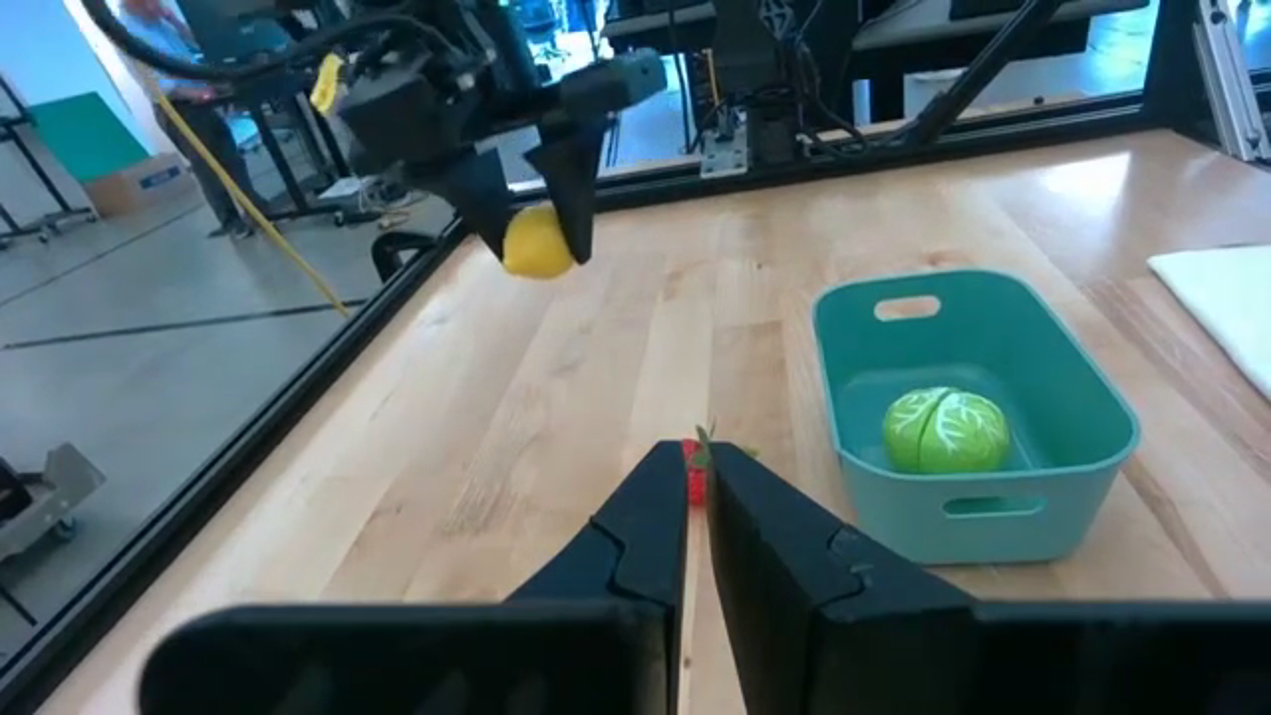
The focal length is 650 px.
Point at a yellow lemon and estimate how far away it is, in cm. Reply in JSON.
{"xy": [537, 257], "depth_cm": 35.5}
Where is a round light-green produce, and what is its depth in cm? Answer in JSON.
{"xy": [946, 433], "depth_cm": 26.2}
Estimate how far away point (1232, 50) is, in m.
0.534
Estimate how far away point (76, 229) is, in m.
5.265
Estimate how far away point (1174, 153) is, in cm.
53.8
